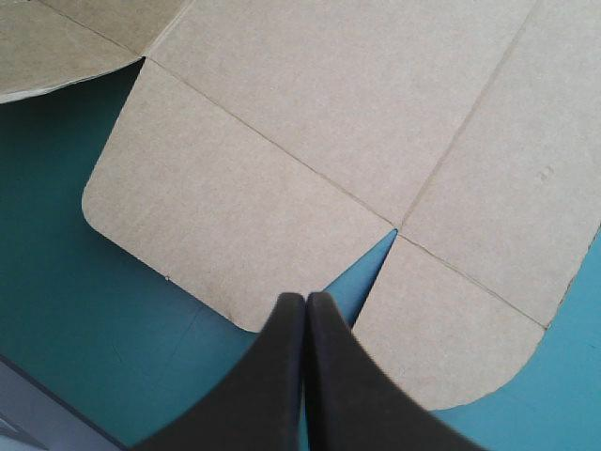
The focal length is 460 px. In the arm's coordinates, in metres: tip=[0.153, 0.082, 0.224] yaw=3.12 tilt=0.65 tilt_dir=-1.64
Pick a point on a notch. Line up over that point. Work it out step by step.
Notch: at (377, 262)
Spot straight below the gripper: (291, 331)
Gap right in the picture ≈ 0.046 m
Gap up in the picture ≈ 0.037 m
Picture right, in the arm's axes = (cos(yaw), sin(yaw)) = (cos(3.12), sin(3.12)) = (-1.000, 0.022)
Picture up, in the arm's axes = (-sin(yaw), cos(yaw)) = (-0.022, -1.000)
Move = gap right × picture right + gap up × picture up = 0.046 × (-1.000, 0.022) + 0.037 × (-0.022, -1.000) = (-0.047, -0.036) m
Goal = tip + move = (0.153, 0.082) + (-0.047, -0.036) = (0.106, 0.046) m
Length of the move = √((-0.047)² + (-0.036)²) = 0.059 m
Lined up to begin with (within 0.02 m)? 0.059 ≥ 0.02, so no
